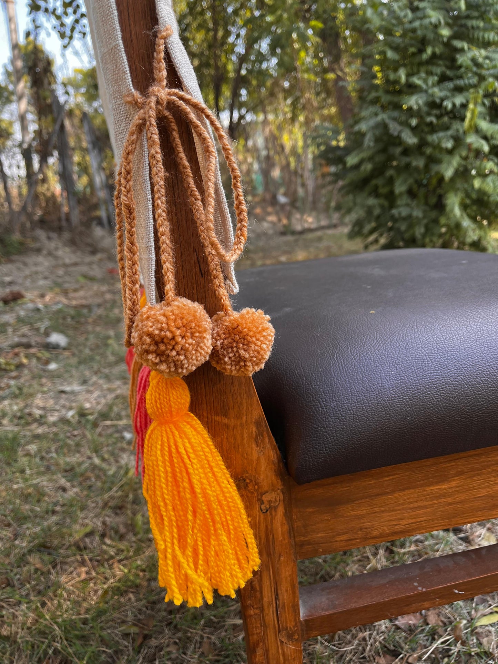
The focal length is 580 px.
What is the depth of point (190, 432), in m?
0.337
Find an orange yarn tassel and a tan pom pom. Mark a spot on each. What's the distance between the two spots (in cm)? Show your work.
Orange yarn tassel: pixel (193, 502), depth ≈ 33.7 cm
Tan pom pom: pixel (172, 336), depth ≈ 29.9 cm
Difference across the image ≈ 9.6 cm
Depth difference = 33.7 - 29.9 = 3.8 cm
Straight-line distance = sqrt(difference across the image^2 + depth difference^2) = sqrt(9.6^2 + 3.8^2) = 10.3 cm
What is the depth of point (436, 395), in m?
0.363
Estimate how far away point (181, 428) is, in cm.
33.6
